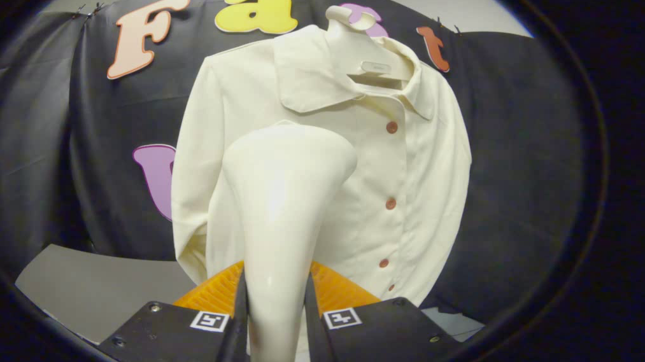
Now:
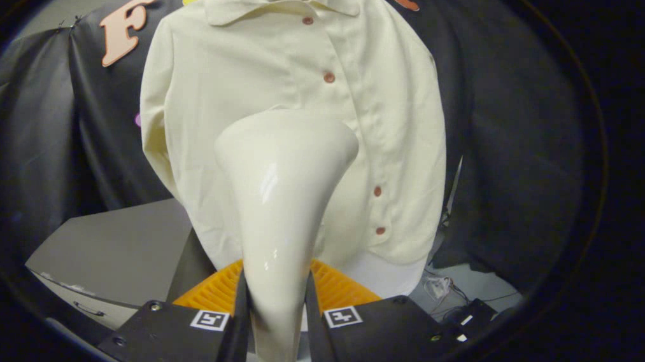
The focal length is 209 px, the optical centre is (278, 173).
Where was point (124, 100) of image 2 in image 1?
[123, 126]
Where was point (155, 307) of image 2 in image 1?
on the gripper
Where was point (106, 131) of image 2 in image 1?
[101, 156]
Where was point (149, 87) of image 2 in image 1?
[190, 168]
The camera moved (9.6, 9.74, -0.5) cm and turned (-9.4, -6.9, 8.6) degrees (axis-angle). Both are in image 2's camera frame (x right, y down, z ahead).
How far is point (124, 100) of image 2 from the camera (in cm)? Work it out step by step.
Match in image 1: (123, 126)
Lens distortion: too large to triangulate
Depth ≈ 47.1 cm
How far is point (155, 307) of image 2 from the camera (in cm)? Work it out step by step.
Match in image 1: it moves with the camera, so can't triangulate
Depth ≈ 5.8 cm
